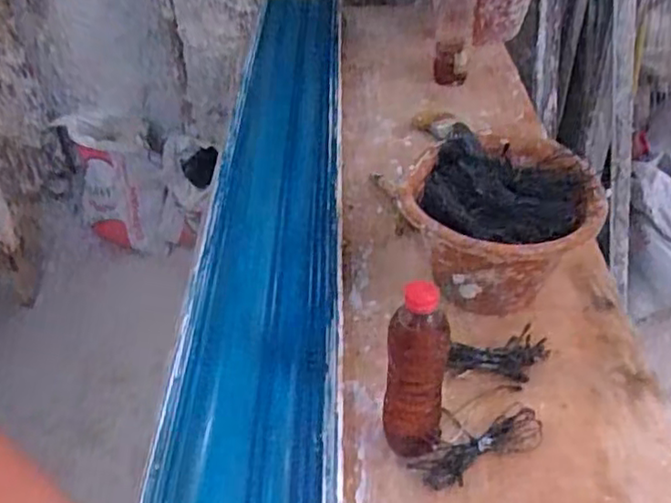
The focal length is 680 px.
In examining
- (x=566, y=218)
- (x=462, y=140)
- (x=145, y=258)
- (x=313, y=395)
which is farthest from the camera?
(x=145, y=258)

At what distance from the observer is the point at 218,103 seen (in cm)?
213.3

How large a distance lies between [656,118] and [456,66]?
1.265 metres

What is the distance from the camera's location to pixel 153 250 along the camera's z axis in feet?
7.618

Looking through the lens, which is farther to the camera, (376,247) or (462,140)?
(376,247)

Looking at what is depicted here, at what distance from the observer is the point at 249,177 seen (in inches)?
46.50

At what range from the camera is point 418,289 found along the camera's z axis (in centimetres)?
62.1

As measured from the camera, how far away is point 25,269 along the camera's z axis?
2087 mm

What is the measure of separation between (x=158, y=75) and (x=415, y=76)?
3.515 feet

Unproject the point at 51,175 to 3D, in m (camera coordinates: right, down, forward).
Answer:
(-1.038, -0.278, 2.441)

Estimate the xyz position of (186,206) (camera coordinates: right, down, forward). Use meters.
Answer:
(-0.491, -0.148, 2.214)

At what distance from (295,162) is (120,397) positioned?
41.86 inches

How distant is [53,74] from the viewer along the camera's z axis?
2.209 meters

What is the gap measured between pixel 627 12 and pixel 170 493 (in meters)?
1.438

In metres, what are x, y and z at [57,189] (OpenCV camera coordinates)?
(-1.015, -0.228, 2.444)

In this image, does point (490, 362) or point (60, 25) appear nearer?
point (490, 362)

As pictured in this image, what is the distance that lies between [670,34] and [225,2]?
131.9cm

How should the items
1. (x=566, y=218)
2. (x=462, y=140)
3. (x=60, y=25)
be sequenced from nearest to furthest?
(x=566, y=218)
(x=462, y=140)
(x=60, y=25)

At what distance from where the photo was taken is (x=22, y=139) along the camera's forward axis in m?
2.356

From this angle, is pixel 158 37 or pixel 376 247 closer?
pixel 376 247

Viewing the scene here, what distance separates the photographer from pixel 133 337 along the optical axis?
6.833 feet

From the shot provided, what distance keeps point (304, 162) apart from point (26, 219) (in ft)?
4.994

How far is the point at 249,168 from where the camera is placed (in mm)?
1191
